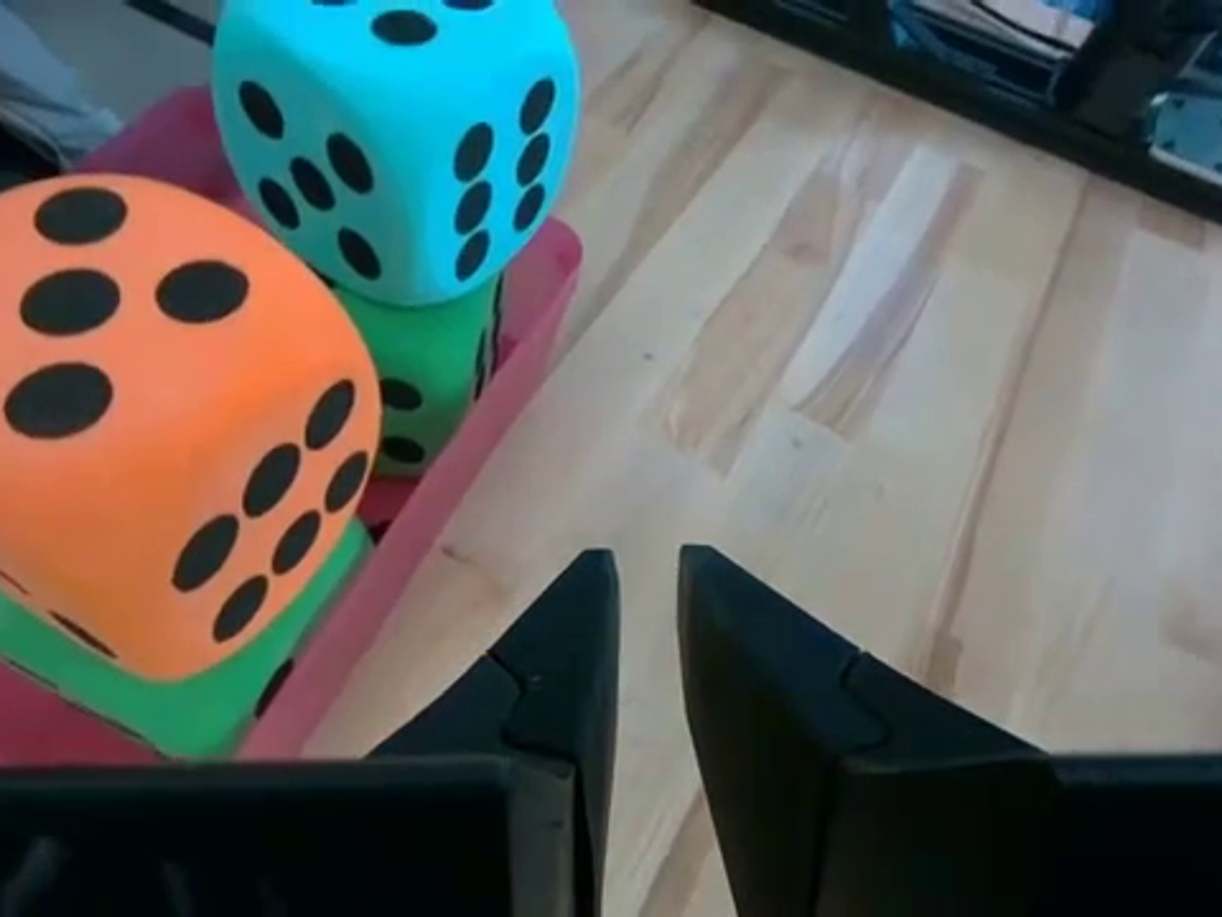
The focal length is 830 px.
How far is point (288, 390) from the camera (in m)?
0.162
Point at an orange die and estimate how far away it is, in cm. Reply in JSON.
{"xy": [92, 383], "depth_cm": 14.5}
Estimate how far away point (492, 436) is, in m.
0.320
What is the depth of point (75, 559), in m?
0.139
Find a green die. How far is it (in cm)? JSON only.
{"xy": [189, 714], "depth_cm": 20.0}
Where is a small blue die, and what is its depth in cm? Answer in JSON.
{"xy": [398, 103], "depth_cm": 20.5}
